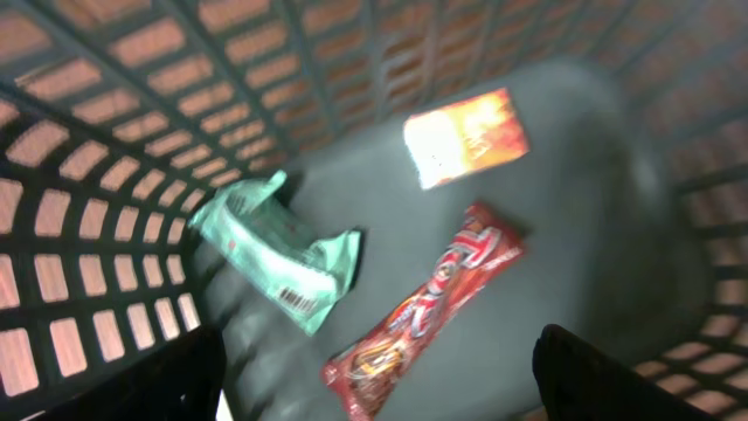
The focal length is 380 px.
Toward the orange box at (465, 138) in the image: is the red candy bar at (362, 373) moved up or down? up
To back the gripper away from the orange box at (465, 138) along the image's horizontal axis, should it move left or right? left
